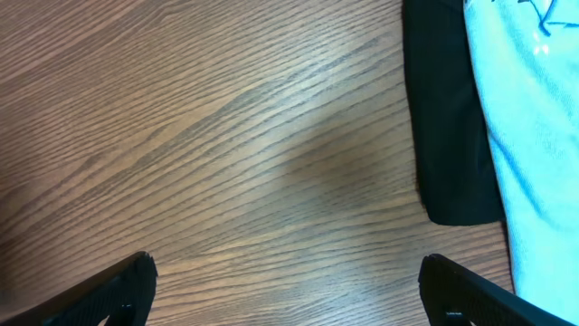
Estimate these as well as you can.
> Is the black garment at column 455, row 168 within a radius of 9 centimeters around the gripper fingertips?
no
> What offset, measured in the gripper's frame, separates the fingertips from the fabric at column 523, row 34?
16.1 centimeters to the right / 6.7 centimeters up / 14.7 centimeters forward
